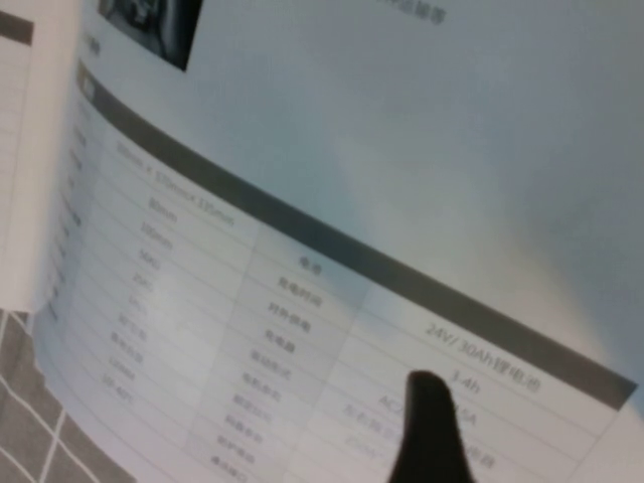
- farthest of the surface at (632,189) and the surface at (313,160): The surface at (313,160).
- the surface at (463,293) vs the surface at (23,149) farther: The surface at (23,149).
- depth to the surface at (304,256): 6.5 inches.
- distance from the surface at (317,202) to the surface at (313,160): 0.4 inches.
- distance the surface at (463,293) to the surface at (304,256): 1.7 inches.
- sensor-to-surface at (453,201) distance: 5.7 inches.
